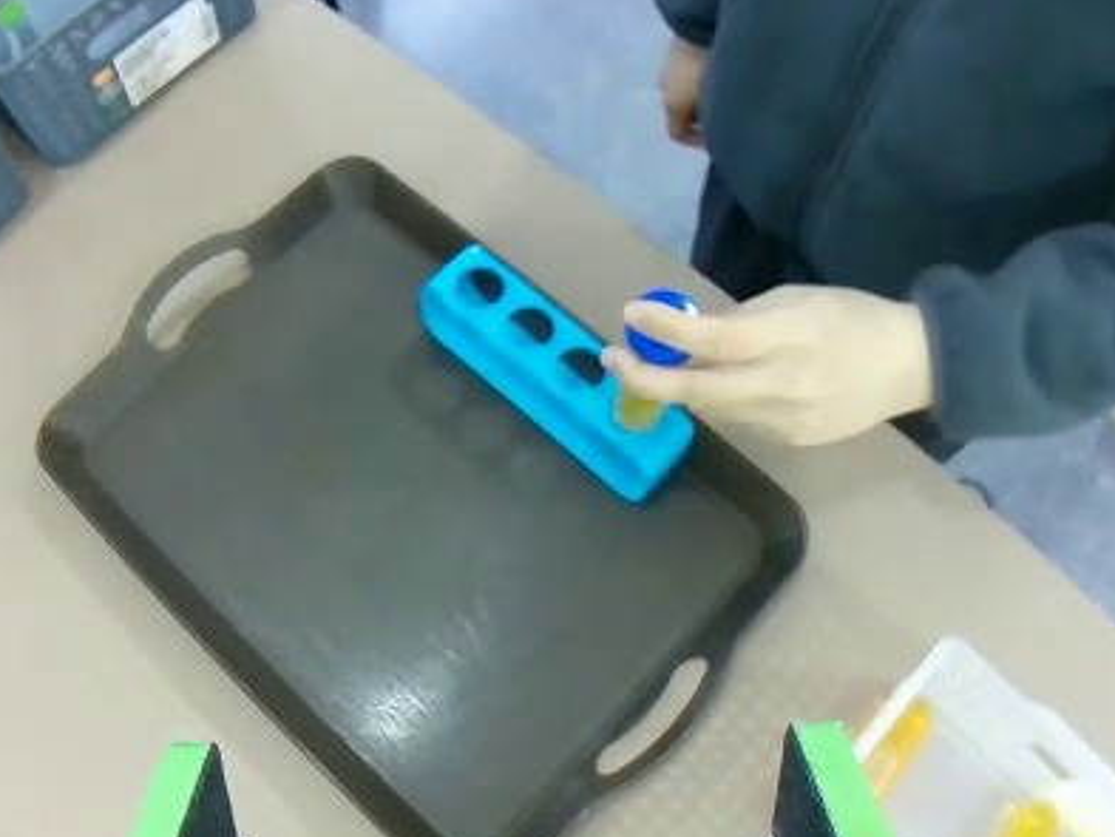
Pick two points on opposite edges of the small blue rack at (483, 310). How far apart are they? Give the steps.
Actual size ≈ 17.2 cm
Opposite edges: (439, 272), (670, 469)
Size in the image = √((670 − 439)² + (469 − 272)²) = 304 px
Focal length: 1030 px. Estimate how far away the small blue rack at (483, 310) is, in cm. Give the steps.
Distance from the camera = focal length × actual size ÷ size in the image = 1030 × 17.2 ÷ 304 = 58.3 cm
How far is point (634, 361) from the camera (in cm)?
49.8
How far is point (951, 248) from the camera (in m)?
0.558
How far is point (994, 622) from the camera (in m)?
0.564
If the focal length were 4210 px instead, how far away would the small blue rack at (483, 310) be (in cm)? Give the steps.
Distance from the camera = focal length × actual size ÷ size in the image = 4210 × 17.2 ÷ 304 = 238.2 cm
